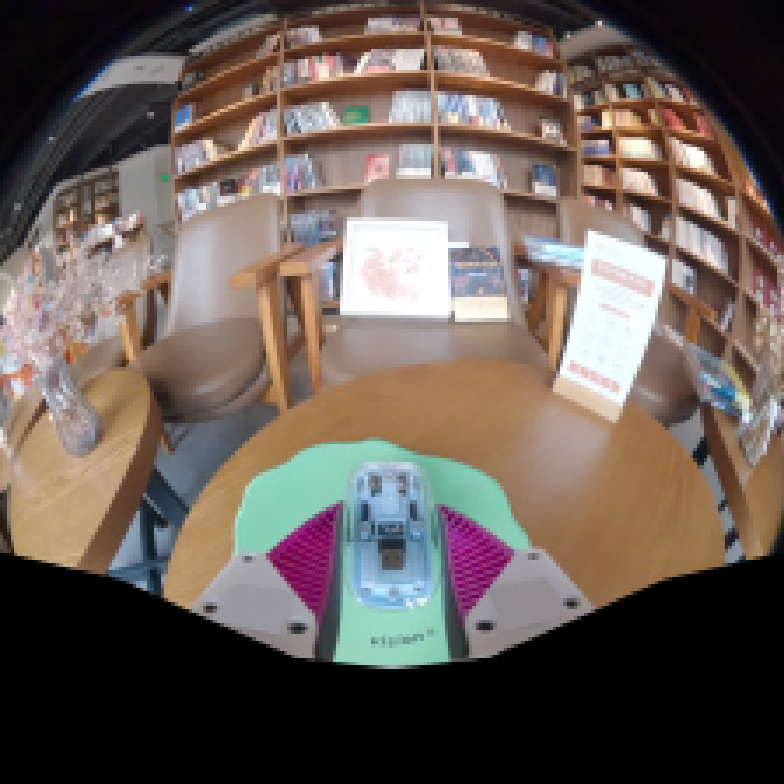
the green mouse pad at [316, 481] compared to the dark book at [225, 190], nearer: the green mouse pad
